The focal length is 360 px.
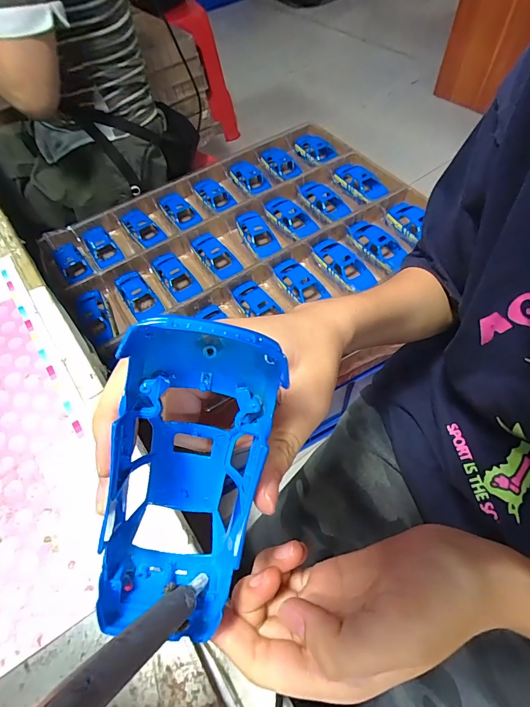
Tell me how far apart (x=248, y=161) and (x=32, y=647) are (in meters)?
0.805

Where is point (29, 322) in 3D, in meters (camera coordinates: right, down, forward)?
(-0.205, -0.027, 0.313)

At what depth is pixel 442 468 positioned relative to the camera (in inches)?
14.26

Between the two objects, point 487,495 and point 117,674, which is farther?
point 487,495

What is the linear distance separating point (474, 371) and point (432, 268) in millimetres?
97

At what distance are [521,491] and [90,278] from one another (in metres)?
0.639

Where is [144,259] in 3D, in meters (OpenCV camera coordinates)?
(-0.210, -0.163, 0.624)

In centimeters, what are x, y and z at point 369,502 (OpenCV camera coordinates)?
(11.2, 16.0, 38.7)

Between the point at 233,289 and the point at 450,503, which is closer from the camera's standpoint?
the point at 450,503

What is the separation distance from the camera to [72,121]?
2.196 feet

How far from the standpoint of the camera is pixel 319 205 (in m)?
0.696

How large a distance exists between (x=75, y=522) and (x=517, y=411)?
1.135ft

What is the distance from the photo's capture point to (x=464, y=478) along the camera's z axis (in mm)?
348

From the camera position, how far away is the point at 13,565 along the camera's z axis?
0.703 ft

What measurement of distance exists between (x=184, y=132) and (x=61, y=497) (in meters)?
0.877

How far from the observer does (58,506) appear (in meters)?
0.231

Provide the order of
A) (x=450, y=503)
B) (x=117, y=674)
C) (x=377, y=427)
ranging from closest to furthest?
(x=117, y=674)
(x=450, y=503)
(x=377, y=427)

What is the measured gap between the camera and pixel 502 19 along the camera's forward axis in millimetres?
1643

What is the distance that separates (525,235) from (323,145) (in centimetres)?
65.2

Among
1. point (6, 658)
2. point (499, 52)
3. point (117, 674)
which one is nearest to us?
point (117, 674)

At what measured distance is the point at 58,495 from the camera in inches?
9.24

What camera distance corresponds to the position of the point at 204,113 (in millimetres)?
1137

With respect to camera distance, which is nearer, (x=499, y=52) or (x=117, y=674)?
(x=117, y=674)
